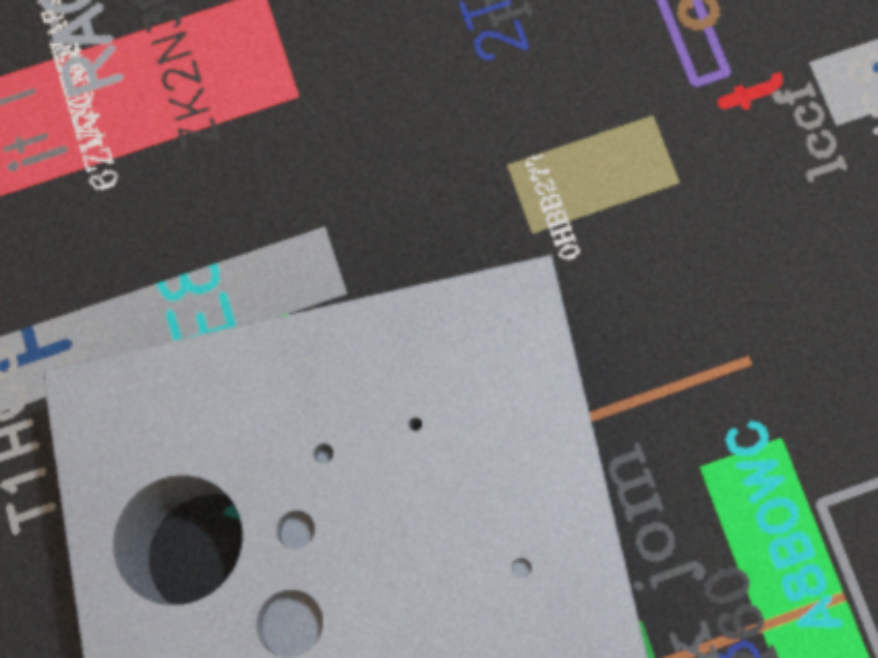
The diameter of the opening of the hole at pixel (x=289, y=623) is 0.019 m.
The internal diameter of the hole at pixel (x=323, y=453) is 0.006 m.
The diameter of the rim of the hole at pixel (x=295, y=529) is 0.011 m.
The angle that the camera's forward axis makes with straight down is 16 degrees.
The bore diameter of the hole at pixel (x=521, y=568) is 0.006 m.
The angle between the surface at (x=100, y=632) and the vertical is 90 degrees.
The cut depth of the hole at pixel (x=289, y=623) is 0.009 m.
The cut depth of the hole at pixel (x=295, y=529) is 0.008 m.
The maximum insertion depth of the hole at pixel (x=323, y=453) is 0.007 m.
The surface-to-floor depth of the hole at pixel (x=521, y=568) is 0.004 m.
